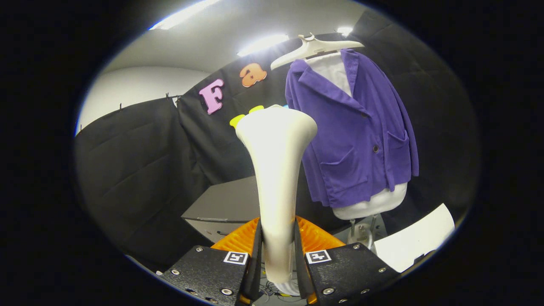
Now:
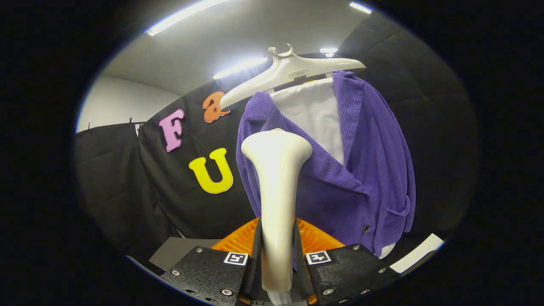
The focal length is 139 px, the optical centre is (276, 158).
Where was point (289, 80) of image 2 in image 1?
[314, 54]
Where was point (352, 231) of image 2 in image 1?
[363, 145]
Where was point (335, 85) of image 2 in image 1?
[342, 57]
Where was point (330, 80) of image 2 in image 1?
[339, 53]
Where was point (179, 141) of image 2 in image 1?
[220, 104]
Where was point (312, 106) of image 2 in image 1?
[329, 67]
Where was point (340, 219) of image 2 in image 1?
[353, 134]
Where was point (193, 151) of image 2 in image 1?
[234, 110]
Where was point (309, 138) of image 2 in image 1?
[328, 82]
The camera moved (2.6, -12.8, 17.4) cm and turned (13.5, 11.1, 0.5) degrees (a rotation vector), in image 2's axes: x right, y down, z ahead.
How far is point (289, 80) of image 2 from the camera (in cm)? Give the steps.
Same point in image 1: (314, 54)
Lens distortion: too large to triangulate
Depth by eye ≈ 24.1 cm
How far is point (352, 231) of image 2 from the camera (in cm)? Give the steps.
Same point in image 1: (363, 145)
Lens distortion: too large to triangulate
Depth by eye ≈ 21.3 cm
